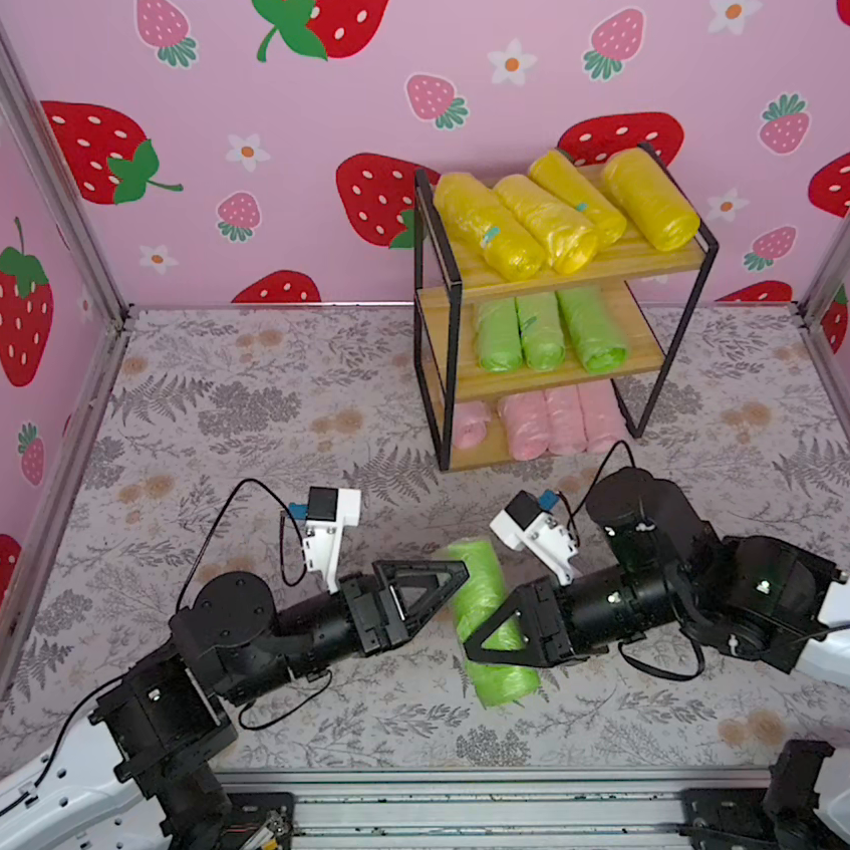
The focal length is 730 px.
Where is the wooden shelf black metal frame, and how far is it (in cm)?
(553, 367), 91.4 cm
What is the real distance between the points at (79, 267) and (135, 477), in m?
0.372
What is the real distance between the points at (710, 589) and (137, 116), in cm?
92.5
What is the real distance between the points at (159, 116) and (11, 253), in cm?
26.8
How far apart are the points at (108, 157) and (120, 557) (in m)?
0.560
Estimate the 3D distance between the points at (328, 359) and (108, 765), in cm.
72.7
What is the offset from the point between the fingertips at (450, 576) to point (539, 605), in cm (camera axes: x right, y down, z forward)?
7.2, 1.1, -4.6
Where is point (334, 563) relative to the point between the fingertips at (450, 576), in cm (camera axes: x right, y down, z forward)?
-9.7, -2.1, -3.7
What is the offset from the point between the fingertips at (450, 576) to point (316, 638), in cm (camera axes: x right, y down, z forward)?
-10.8, 3.2, -6.5
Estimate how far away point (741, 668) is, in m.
0.863
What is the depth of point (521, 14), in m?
0.907
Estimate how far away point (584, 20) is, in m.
0.914
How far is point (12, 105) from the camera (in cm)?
94.5
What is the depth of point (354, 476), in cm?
102.9
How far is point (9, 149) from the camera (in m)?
0.976
